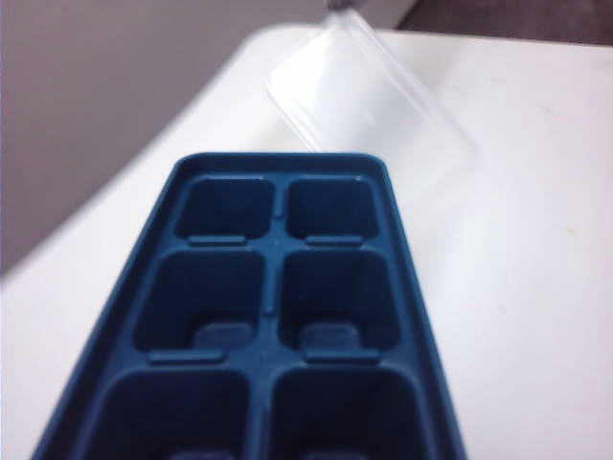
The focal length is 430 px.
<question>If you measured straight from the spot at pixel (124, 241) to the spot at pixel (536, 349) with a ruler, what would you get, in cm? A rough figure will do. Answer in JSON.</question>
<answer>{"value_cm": 28}</answer>
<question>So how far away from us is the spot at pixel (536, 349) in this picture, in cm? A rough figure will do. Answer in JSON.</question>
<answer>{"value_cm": 23}</answer>
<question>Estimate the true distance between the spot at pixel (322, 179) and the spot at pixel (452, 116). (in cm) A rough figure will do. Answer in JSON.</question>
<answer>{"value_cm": 29}</answer>
